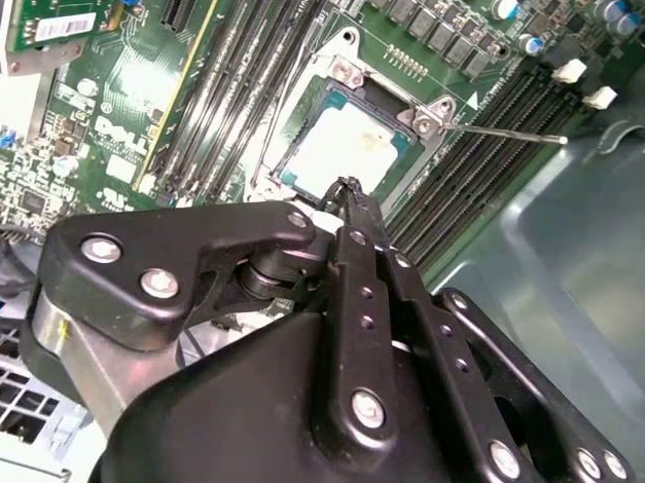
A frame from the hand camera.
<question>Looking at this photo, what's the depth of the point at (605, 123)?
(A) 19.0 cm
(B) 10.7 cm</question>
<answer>A</answer>
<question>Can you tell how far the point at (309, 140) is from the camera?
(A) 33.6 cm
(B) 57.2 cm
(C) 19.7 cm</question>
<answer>C</answer>
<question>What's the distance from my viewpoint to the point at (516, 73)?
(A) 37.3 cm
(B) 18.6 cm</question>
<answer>B</answer>
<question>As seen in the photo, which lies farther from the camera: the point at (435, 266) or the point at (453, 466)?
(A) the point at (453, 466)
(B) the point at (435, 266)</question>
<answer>B</answer>
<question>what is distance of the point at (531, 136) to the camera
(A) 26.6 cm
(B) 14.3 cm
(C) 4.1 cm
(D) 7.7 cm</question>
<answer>B</answer>
